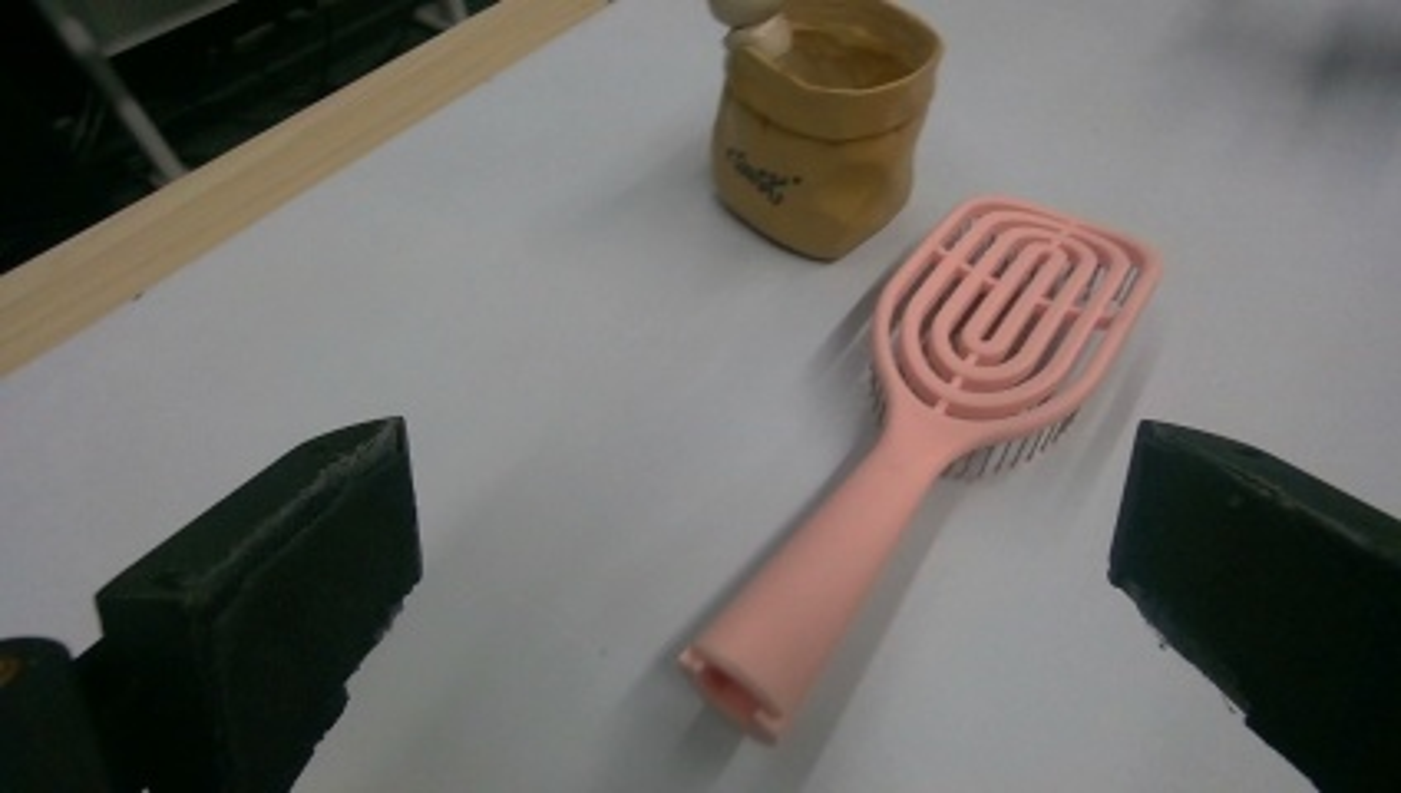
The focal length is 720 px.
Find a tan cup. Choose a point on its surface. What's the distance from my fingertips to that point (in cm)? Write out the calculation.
Where the fingertips would meet: pixel (761, 444), depth ≈ 11.4 cm
Tan cup: pixel (824, 107), depth ≈ 24.1 cm
Ahead = object depth − fingertip depth = 24.1 − 11.4 = 12.7 cm
Right of the fingertips ≈ 3.2 cm
Down from the fingertips ≈ -10.5 cm
Total distance = √(ahead² + right² + down²) = √(12.7² + 3.2² + (-10.5)²) = 16.8 cm
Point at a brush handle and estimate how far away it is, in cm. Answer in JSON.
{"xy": [755, 655], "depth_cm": 16.8}
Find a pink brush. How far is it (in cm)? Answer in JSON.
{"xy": [1009, 305], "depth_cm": 24.4}
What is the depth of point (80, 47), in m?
1.19
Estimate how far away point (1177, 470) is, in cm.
7.8
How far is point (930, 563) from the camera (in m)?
0.22
